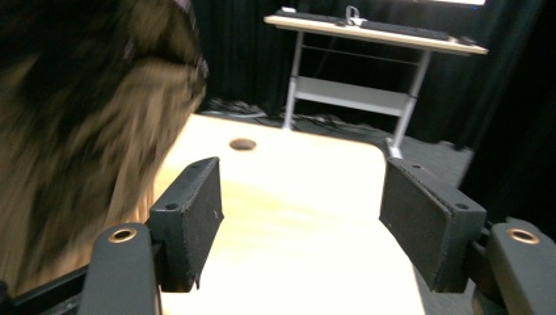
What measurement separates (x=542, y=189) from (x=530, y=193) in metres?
0.038

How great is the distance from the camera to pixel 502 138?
106.5 centimetres

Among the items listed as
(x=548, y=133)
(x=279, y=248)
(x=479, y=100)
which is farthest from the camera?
(x=479, y=100)

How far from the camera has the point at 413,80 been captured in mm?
1663

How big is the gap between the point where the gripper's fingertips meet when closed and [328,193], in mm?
300

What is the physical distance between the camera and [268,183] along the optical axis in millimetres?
411

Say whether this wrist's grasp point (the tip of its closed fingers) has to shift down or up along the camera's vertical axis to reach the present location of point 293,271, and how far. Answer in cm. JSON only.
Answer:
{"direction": "down", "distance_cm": 10.9}

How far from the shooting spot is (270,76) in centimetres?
203.7

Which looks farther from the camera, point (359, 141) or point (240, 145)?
point (359, 141)

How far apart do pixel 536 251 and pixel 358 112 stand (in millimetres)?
2151

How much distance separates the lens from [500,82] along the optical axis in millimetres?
1718

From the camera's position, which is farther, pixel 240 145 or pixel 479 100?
pixel 479 100

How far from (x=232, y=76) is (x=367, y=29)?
3.681 feet

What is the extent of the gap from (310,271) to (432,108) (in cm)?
193.3

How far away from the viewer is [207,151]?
467 mm

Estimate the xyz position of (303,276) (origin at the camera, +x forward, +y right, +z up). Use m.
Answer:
(0.284, 0.026, -0.119)

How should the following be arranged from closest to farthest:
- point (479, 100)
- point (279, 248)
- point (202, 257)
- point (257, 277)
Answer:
point (202, 257), point (257, 277), point (279, 248), point (479, 100)

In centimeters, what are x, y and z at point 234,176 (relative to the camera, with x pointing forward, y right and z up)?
(41.6, -6.3, -2.8)

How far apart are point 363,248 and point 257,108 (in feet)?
6.473

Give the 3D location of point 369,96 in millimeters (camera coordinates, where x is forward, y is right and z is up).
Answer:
(1784, 574, 381)

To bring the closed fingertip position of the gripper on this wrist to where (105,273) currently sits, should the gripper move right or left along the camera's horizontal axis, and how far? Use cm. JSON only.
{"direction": "left", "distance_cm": 4.2}

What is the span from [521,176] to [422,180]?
1.326 metres

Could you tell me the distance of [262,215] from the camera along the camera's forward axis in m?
0.352

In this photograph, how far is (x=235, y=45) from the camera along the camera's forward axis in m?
2.075

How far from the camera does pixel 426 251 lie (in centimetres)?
7.8

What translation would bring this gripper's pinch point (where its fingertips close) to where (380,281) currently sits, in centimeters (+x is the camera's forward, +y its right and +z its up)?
(17.4, 9.6, -11.9)

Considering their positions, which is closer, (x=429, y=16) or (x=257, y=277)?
(x=257, y=277)
